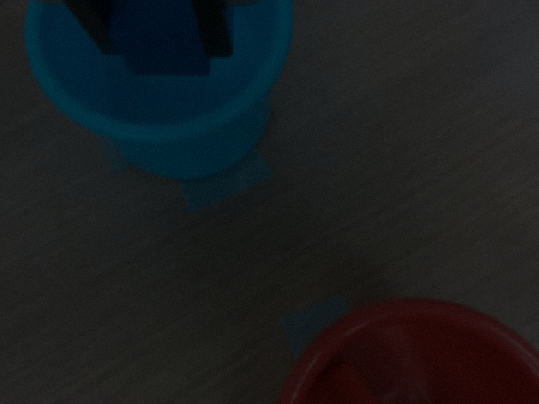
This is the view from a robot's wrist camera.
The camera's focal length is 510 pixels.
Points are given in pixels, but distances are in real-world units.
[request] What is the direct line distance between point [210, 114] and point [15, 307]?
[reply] 0.135 m
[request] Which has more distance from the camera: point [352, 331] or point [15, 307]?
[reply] point [15, 307]
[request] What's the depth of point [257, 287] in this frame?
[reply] 0.240 m
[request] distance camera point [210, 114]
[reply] 0.182 m
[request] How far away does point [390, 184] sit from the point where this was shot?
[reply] 0.254 m
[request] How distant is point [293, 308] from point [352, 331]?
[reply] 0.077 m
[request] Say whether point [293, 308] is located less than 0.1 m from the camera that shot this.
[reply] no
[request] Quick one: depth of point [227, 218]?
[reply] 0.249 m
